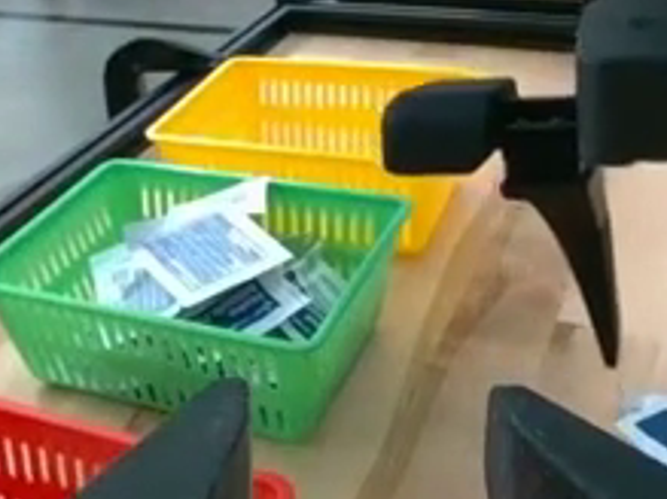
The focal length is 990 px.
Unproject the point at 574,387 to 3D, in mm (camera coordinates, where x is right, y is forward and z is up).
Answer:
(94, 393, -55)

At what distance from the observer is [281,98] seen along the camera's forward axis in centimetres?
57.4

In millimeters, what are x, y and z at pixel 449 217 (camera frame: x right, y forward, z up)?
(59, 513, 16)

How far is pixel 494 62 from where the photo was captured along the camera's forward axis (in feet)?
2.298

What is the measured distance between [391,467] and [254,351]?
6.8 cm

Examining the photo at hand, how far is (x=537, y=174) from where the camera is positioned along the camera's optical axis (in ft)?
1.066

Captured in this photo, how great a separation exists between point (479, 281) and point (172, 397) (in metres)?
0.160

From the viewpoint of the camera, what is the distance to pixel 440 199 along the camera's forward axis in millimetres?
482

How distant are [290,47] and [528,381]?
41.8 centimetres

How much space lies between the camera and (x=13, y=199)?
516 millimetres

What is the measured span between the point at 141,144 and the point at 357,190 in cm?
20.4

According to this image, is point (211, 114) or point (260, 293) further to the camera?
point (211, 114)

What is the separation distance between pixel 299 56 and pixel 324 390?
0.412 meters

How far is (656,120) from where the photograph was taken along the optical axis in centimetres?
25.8

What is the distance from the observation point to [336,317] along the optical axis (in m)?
0.354

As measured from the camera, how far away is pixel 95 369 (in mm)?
384

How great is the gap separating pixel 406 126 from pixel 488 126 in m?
0.027

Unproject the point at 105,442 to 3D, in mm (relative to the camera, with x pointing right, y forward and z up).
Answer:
(-70, 298, -59)

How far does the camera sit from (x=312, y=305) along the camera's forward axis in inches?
15.71
